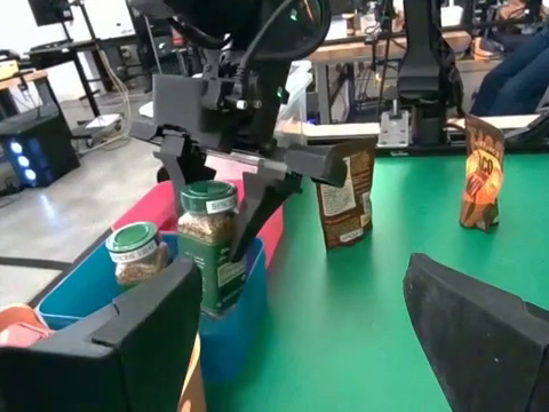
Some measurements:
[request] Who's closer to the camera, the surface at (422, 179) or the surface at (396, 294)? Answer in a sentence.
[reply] The surface at (396, 294) sits closer.
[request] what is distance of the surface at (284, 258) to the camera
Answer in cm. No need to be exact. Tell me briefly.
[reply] Looks like 44 centimetres.
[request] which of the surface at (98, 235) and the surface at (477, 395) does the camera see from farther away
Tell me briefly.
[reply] the surface at (98, 235)
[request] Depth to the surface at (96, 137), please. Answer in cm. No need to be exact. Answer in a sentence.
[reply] It's about 429 centimetres away.
